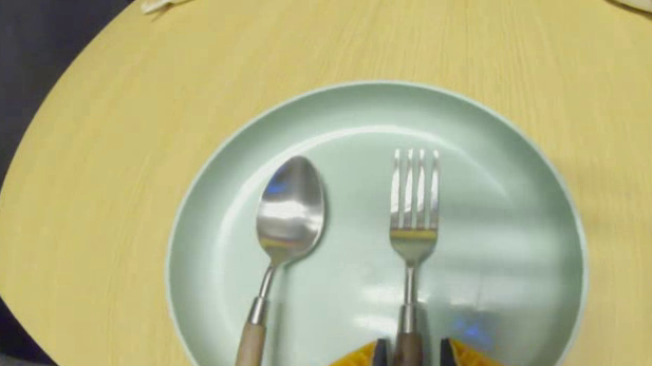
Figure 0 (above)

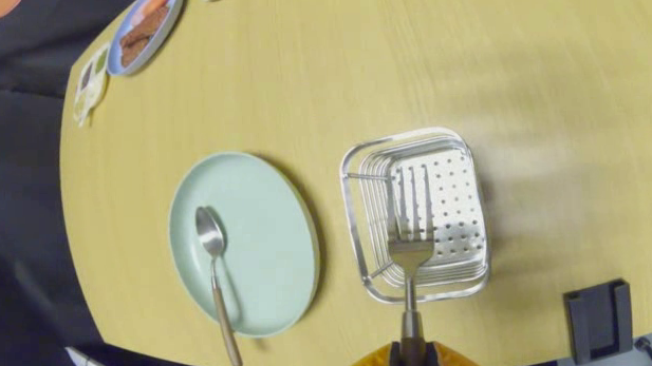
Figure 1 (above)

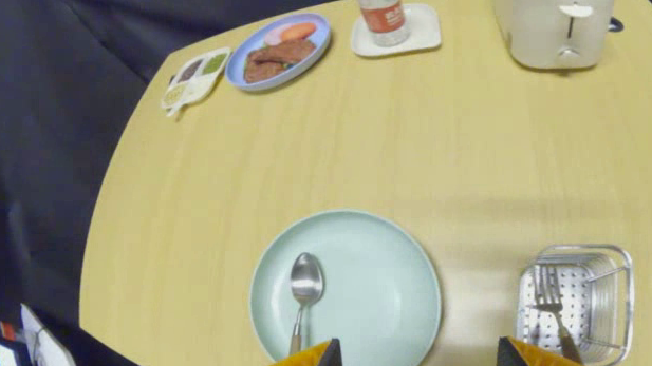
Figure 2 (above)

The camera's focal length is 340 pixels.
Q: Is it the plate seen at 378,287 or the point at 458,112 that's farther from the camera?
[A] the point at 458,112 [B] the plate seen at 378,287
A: [A] the point at 458,112
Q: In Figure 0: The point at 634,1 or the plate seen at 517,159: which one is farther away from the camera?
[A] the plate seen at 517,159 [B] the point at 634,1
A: [B] the point at 634,1
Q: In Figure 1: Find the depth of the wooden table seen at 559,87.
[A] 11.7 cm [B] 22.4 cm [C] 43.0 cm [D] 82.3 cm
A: [B] 22.4 cm
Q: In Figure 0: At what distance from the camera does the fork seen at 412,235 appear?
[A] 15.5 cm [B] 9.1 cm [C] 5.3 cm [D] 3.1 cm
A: [A] 15.5 cm
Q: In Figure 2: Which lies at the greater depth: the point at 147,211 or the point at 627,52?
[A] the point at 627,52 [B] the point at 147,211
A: [B] the point at 147,211
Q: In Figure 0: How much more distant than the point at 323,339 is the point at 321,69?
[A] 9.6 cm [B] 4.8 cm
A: [A] 9.6 cm
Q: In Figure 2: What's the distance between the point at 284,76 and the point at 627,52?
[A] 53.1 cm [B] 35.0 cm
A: [A] 53.1 cm
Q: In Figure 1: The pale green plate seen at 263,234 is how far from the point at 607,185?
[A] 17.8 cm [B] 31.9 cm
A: [B] 31.9 cm
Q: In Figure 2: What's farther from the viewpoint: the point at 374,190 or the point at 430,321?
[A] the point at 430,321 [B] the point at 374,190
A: [B] the point at 374,190
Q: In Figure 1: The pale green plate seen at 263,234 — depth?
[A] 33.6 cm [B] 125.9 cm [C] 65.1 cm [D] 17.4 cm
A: [A] 33.6 cm
